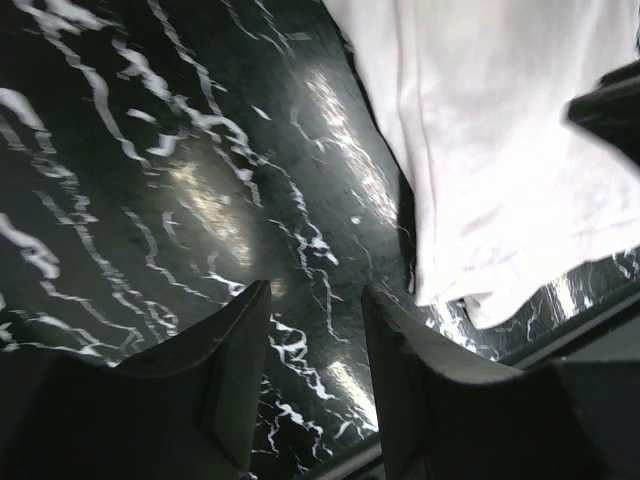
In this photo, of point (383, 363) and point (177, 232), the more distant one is point (177, 232).
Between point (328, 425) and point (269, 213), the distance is 20.7cm.
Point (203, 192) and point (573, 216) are 27.0cm apart.
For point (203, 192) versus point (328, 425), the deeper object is point (328, 425).
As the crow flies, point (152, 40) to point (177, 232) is 11.3cm.
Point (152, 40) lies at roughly 21.2cm from the camera.
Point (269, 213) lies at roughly 26.2cm from the camera.
